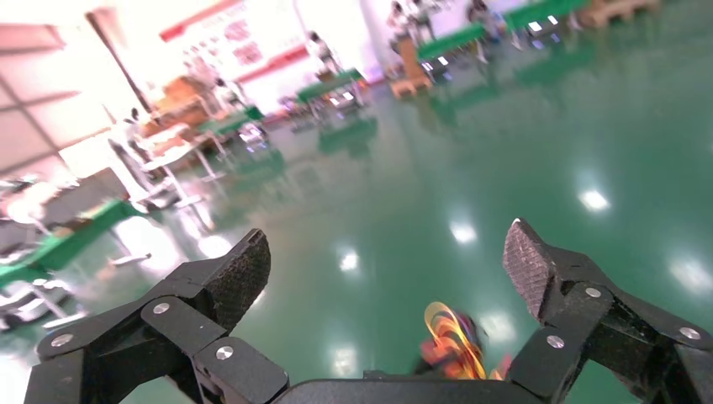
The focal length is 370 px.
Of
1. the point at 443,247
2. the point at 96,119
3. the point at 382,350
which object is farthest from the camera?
the point at 96,119

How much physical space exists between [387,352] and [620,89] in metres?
3.289

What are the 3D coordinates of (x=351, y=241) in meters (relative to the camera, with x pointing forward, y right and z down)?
(2.739, -0.060, 0.264)

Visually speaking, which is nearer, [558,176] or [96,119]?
[558,176]

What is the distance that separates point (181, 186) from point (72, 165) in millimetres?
2393

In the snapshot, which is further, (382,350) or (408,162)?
(408,162)

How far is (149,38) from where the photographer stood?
789.4 centimetres

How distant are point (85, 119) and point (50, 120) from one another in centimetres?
63.7

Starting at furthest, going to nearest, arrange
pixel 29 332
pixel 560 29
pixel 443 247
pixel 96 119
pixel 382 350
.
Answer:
pixel 96 119
pixel 560 29
pixel 29 332
pixel 443 247
pixel 382 350

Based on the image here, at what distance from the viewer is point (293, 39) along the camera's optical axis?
8.192 meters

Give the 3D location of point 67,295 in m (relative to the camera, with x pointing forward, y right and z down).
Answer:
(3.817, -3.073, 0.938)

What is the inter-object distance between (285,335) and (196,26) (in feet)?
26.556

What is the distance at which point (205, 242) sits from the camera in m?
3.759

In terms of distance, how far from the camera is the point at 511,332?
1576mm

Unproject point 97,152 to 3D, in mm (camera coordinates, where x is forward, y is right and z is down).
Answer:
(7274, -5244, -1059)

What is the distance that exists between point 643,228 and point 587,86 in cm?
246.5

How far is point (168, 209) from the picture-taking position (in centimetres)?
540.5

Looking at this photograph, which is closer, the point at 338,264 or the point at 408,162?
the point at 338,264

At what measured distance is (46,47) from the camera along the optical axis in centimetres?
682.9

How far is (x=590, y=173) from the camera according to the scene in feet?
7.808

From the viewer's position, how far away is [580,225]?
200.2 cm

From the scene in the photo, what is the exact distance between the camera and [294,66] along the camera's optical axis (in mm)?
8477

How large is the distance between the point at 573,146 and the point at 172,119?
816.9cm
